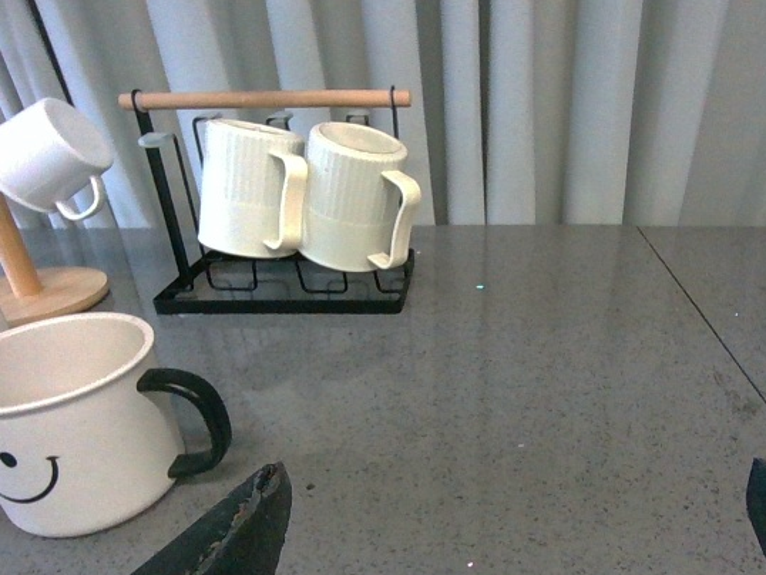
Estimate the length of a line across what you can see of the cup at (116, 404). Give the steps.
Physical size ≈ 11.4 cm
Edge pixels: (116, 313), (116, 524)
Size in the image = 524 - 313 = 211 px
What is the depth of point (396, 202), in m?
0.44
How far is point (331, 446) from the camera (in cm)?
34.8
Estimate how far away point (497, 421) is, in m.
0.37
